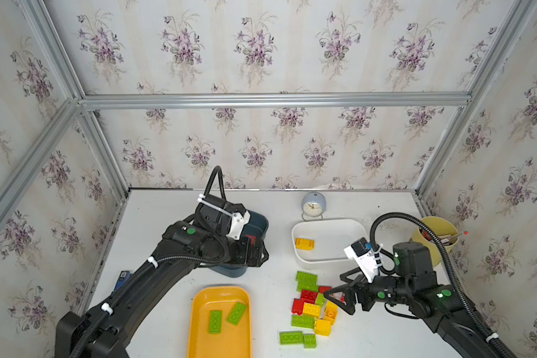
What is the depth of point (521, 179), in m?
0.837
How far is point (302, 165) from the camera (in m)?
1.221
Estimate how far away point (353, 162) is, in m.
1.215
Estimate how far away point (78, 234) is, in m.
0.980
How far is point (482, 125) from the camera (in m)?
0.971
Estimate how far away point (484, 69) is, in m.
0.915
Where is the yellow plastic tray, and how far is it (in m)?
(220, 321), 0.908 m
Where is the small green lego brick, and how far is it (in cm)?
(310, 340), 85.2 cm
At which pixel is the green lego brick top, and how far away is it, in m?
(304, 281), 0.980 m
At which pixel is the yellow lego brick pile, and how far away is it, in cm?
(322, 327), 86.5 cm
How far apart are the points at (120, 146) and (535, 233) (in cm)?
130.0
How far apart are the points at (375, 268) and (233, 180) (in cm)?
72.5
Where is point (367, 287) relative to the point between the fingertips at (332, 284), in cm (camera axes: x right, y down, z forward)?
5.5, -1.1, -8.8
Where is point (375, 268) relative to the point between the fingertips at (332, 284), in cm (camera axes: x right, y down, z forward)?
7.6, -5.2, -7.6
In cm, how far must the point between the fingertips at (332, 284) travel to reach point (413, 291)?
20.0
